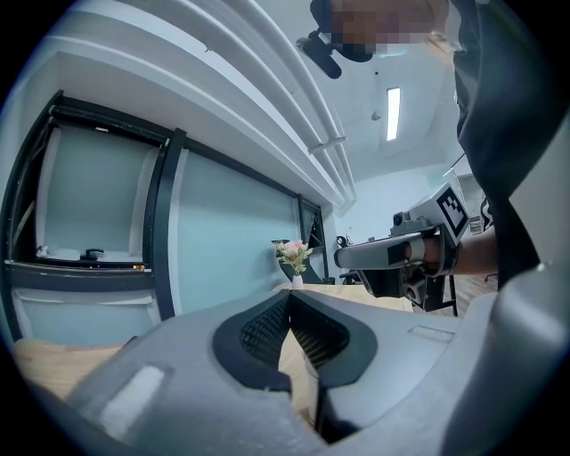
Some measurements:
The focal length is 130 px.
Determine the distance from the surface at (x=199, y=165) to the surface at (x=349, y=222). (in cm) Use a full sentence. The surface at (x=349, y=222) lies at a distance from the surface at (x=199, y=165) of about 340 centimetres.
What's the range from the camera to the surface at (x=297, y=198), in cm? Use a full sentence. From the viewpoint of this photo, the surface at (x=297, y=198) is 206 centimetres away.
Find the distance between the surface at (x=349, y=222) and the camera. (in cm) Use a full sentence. Relative to the camera, the surface at (x=349, y=222) sits at a depth of 334 centimetres.
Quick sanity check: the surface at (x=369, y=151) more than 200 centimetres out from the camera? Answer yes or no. yes
